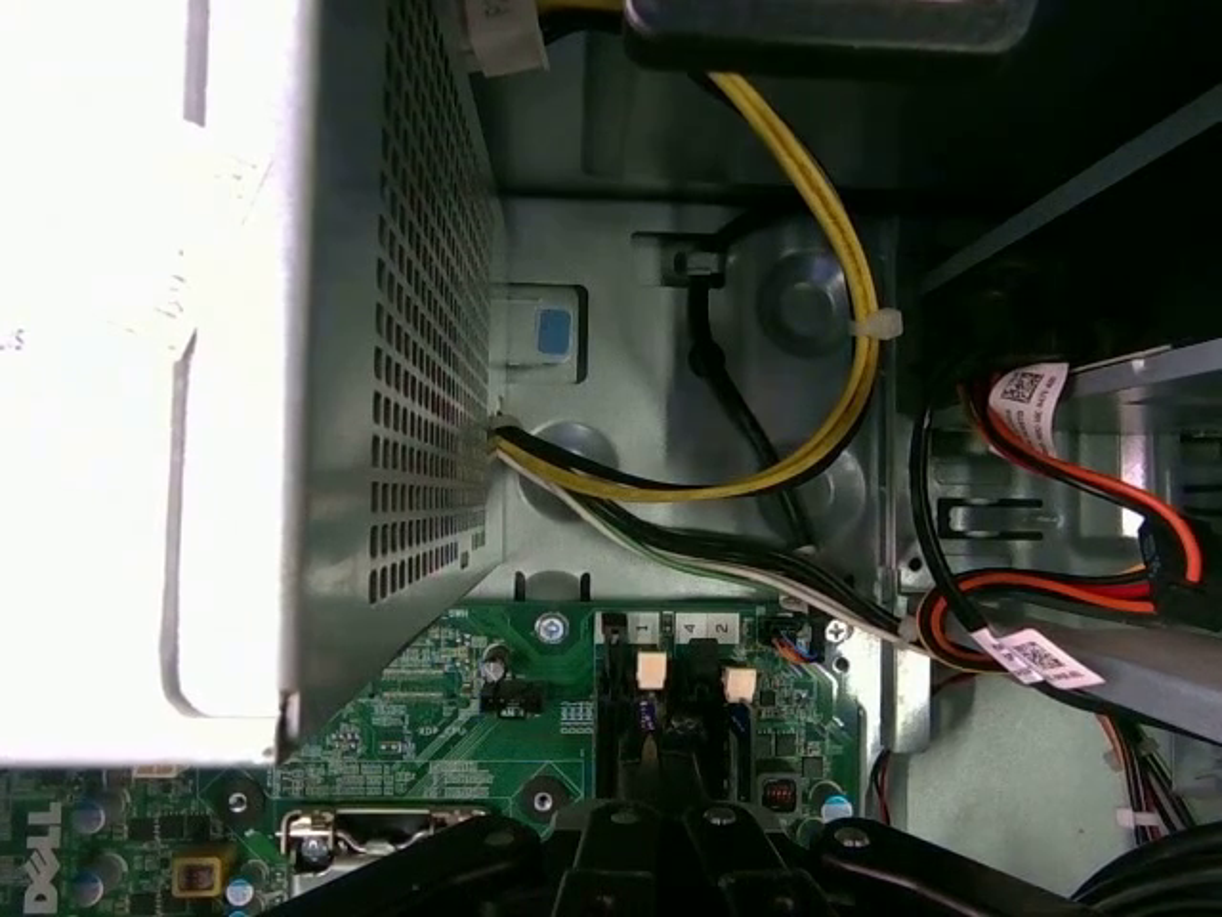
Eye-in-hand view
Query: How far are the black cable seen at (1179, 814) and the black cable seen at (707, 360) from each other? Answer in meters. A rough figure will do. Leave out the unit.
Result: 0.14
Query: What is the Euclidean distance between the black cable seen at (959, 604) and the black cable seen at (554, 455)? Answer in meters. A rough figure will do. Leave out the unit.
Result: 0.09
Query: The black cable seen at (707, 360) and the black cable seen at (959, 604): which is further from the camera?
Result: black cable seen at (707, 360)
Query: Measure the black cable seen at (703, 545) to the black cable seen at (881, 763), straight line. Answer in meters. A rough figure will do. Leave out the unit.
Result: 0.08
